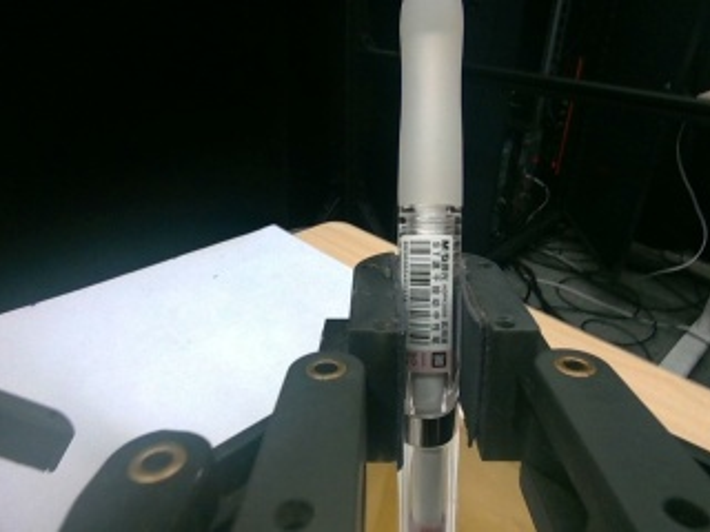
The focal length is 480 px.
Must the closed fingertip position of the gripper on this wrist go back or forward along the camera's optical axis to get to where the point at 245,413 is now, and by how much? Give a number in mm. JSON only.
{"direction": "forward", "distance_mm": 197}

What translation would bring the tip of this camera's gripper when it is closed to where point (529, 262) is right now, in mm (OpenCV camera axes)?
(614, -21, 1593)

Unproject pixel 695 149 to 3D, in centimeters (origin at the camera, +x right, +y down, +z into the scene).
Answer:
(103.4, -35.4, 139.9)

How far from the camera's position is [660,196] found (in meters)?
1.50

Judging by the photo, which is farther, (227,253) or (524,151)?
(524,151)

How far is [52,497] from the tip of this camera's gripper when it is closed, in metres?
0.25

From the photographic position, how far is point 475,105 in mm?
1414

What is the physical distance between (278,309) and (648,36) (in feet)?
5.33

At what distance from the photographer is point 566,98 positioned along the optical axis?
38.51 inches

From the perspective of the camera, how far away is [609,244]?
58.38 inches

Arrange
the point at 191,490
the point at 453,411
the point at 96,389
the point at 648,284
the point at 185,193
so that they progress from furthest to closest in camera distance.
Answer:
the point at 648,284 → the point at 185,193 → the point at 96,389 → the point at 453,411 → the point at 191,490

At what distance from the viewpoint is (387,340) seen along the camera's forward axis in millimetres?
75

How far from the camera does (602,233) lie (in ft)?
5.01

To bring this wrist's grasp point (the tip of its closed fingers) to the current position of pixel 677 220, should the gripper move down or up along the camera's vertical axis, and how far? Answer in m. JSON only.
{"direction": "up", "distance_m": 0.155}

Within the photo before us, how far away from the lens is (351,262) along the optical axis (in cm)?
50.3

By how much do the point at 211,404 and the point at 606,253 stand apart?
1483 millimetres

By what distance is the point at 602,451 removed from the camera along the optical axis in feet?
0.17

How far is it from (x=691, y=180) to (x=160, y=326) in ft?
5.31

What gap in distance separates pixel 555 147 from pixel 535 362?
1.99m

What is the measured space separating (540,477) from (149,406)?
0.30 metres

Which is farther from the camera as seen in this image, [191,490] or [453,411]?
[453,411]

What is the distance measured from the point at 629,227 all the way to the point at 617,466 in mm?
1543

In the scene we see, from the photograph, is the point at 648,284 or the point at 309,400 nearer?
the point at 309,400

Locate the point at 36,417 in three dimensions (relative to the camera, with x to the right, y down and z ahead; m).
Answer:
(-0.120, 0.058, 0.187)

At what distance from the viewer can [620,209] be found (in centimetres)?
142.6

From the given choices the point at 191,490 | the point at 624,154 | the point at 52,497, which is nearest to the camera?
the point at 191,490

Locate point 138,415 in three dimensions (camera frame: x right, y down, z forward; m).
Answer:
(-0.135, 0.094, 0.308)
